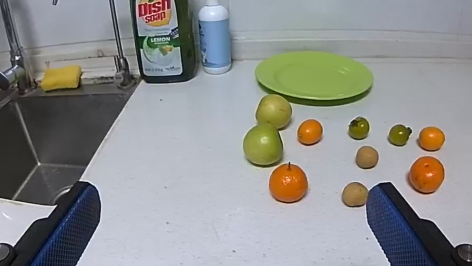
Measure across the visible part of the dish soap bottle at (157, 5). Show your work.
Physical size: about 11.1 cm
Edges: (130, 8), (190, 2)
Size in the image = sqrt((190 - 130)^2 + (8 - 2)^2) = 60 px
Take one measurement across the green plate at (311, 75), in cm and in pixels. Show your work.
Physical size: about 22.0 cm
Edges: (255, 72), (372, 79)
Size in the image = sqrt((372 - 255)^2 + (79 - 72)^2) = 117 px
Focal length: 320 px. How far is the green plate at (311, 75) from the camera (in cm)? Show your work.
Distance from the camera = focal length * physical size / size in the image = 320 * 22.0 / 117 = 60.2 cm
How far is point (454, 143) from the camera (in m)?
0.389
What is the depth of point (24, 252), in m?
0.065
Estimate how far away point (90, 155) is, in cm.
69.6
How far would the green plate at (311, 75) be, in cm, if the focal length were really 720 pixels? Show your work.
Distance from the camera = focal length * physical size / size in the image = 720 * 22.0 / 117 = 135.4 cm
